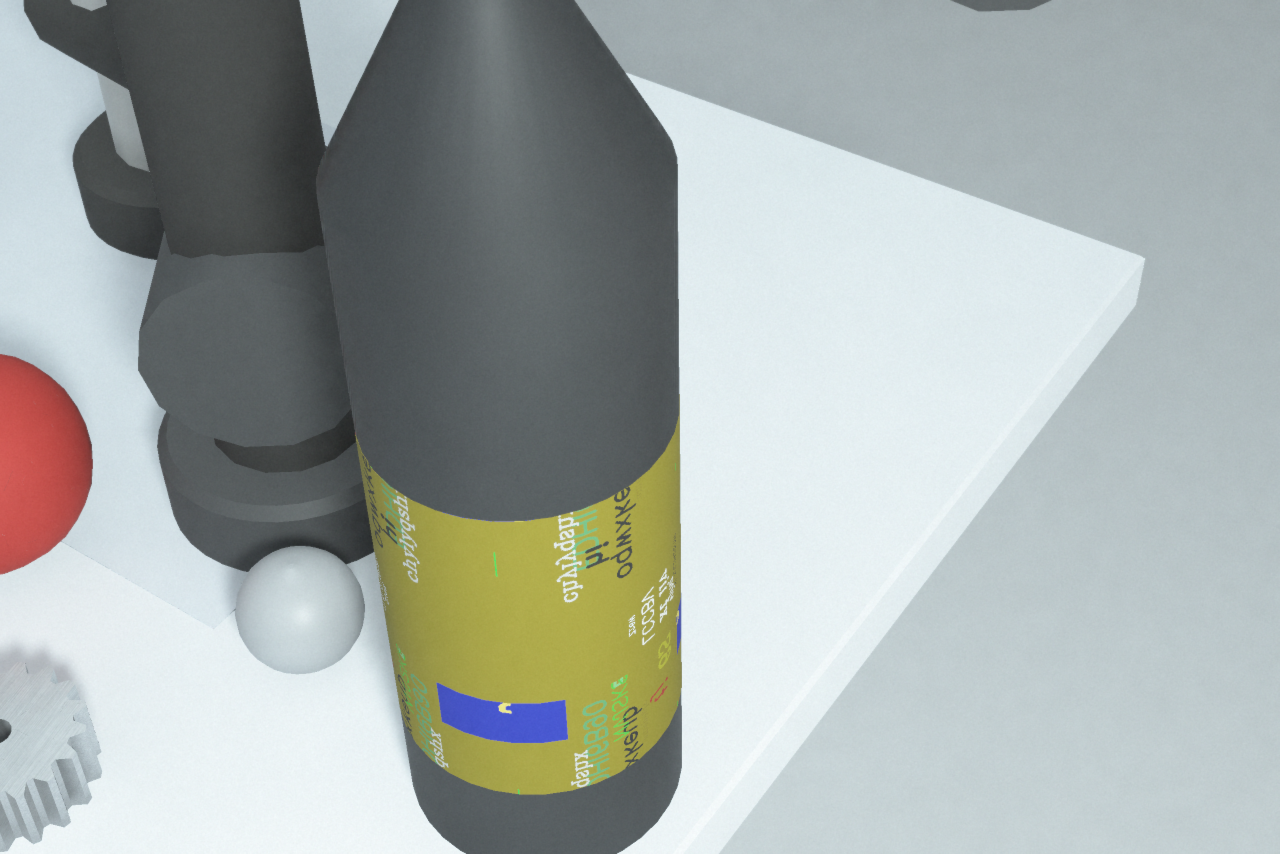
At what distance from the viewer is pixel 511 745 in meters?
0.558

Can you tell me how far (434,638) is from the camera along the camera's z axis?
1.762ft

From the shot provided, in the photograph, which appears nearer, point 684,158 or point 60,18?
point 60,18

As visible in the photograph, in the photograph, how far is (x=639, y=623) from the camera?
54.3cm

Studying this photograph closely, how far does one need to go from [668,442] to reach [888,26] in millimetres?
1860

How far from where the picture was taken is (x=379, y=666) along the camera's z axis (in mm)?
662

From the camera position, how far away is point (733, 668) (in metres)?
0.659

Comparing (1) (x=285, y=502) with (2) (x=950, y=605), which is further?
(2) (x=950, y=605)

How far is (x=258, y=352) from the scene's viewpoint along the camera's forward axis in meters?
0.628

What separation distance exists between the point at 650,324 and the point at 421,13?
0.312 feet

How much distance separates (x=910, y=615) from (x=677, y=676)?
1059 mm

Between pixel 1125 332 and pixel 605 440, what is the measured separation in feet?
4.839

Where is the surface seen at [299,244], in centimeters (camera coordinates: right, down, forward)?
(-10.9, -5.8, 62.2)

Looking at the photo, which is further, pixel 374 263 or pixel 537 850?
pixel 537 850

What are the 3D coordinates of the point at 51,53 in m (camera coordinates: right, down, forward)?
(-0.286, -0.182, 0.949)

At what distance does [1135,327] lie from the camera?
1.884 metres

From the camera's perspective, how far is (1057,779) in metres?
1.496
